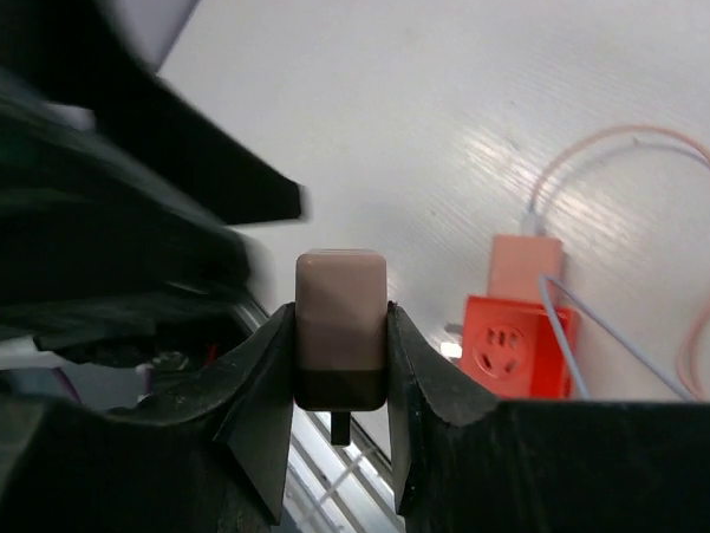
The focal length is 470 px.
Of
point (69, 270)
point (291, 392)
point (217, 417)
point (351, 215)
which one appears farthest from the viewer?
point (351, 215)

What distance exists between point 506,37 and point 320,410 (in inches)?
13.06

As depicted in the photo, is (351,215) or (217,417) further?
(351,215)

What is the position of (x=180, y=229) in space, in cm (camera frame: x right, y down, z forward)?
(-3.4, -0.7, 8.9)

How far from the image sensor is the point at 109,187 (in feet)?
0.282

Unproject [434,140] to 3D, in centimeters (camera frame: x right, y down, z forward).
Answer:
(6.3, -10.1, 36.9)

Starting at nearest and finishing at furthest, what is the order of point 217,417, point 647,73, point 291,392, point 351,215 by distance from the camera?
point 217,417, point 291,392, point 647,73, point 351,215

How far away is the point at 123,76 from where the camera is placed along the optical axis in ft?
0.556

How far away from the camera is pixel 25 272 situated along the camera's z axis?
0.089m

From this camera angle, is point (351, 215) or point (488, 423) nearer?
point (488, 423)

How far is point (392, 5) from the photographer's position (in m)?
0.405

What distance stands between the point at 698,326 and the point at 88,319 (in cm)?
30.9

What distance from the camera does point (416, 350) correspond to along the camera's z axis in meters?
0.103

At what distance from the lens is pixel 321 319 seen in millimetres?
128

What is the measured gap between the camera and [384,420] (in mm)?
362

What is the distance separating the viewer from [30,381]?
622 mm

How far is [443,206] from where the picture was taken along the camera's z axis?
35.8 cm

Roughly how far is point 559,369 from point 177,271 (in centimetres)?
22.2

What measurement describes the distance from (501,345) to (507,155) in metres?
0.148

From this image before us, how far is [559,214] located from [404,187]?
0.398 ft

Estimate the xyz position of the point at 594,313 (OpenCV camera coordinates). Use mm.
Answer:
(154, 30, 295)

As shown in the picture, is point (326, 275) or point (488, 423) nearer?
point (488, 423)

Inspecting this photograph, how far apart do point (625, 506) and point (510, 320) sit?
9.70 inches
